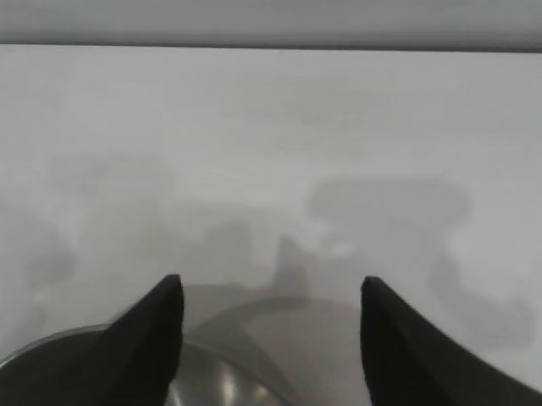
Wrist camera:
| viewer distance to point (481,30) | 12.3 inches |
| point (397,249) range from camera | 11.5 inches |
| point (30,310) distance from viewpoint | 13.3 inches |
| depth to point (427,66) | 12.3 inches |
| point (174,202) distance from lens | 13.5 inches |
